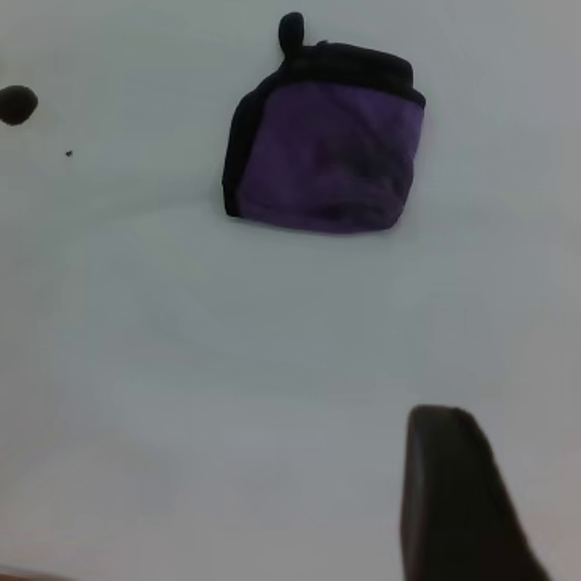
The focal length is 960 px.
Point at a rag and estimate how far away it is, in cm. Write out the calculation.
Location: (330, 143)
Endpoints: (234, 110), (418, 143)
Span in pixels = sqrt((418 - 234)^2 + (143 - 110)^2) = 187 px
Actual span ≈ 11.2 cm
Depth = focal length * actual span / span in pixels = 960 * 11.2 / 187 = 57.5 cm
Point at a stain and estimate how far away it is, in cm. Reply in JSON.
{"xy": [11, 105], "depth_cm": 61.3}
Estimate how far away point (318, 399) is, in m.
0.495
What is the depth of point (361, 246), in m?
0.543
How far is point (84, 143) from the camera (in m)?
0.593
